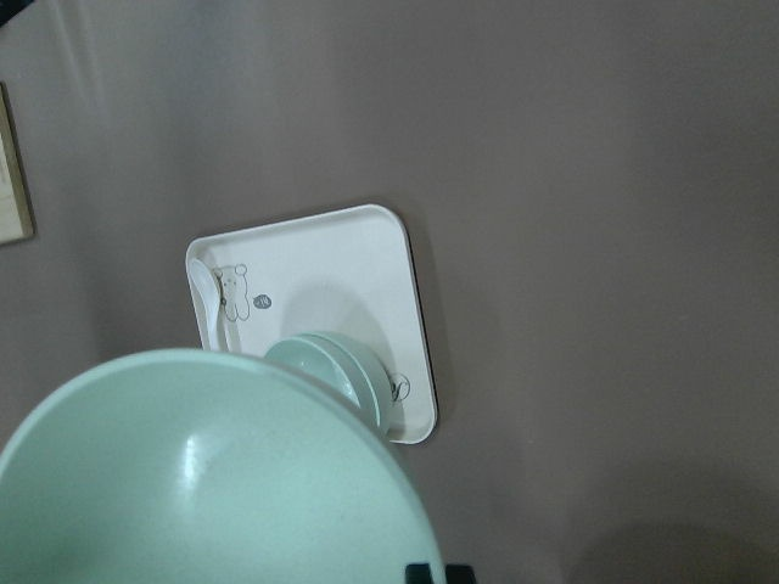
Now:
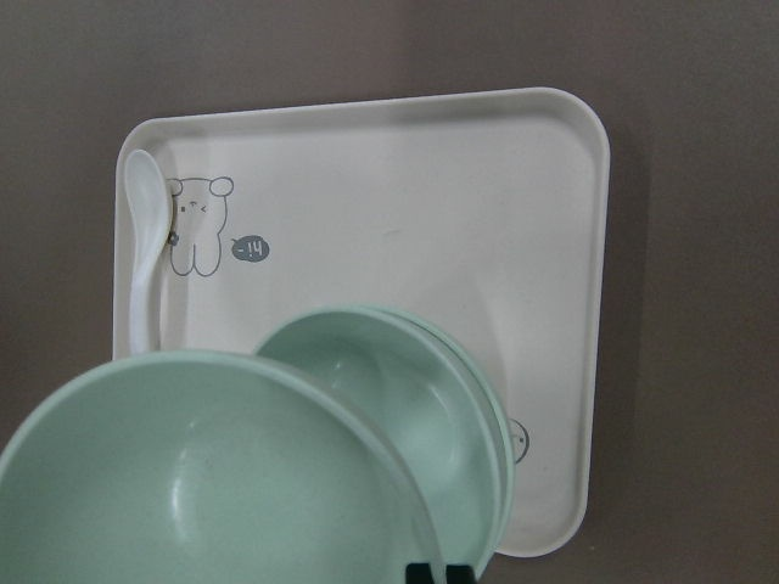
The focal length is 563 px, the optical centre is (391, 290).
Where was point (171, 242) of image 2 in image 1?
[223, 304]
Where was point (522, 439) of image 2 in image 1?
[407, 384]
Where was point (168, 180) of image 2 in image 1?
[213, 270]
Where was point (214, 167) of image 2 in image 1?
[235, 259]
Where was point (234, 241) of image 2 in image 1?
[253, 298]
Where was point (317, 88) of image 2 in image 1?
[273, 210]
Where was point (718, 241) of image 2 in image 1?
[462, 270]
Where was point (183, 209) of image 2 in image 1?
[225, 284]
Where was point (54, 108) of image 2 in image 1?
[147, 235]
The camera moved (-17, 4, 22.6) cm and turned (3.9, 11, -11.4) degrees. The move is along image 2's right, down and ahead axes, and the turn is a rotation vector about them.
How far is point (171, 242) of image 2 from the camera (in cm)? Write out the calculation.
In image 1: (223, 304)
Lens distortion: small
Corrected for the turn = (223, 304) rotated by (-3.9, -11, 11.4) degrees = (93, 297)
Parallax in x = 93 − 171 = -78 px
Pixels from centre = 93 − 391 = -298 px
Depth = (focal length × move right − pixels from centre × move ahead) / parallax = (563 × (-17) − (-298) × 22.6) / (-78) = (-9571 − (-6734.8)) / (-78) = -2836.2 / (-78) = 36.4 cm
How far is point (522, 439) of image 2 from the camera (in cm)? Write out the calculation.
In image 1: (407, 384)
Lens distortion: small
Corrected for the turn = (407, 384) rotated by (-3.9, -11, 11.4) degrees = (275, 416)
Parallax in x = 275 − 522 = -247 px
Pixels from centre = 275 − 391 = -116 px
Depth = (focal length × move right − pixels from centre × move ahead) / parallax = (563 × (-17) − (-116) × 22.6) / (-247) = (-9571 − (-2621.6)) / (-247) = -6949.4 / (-247) = 28.1 cm
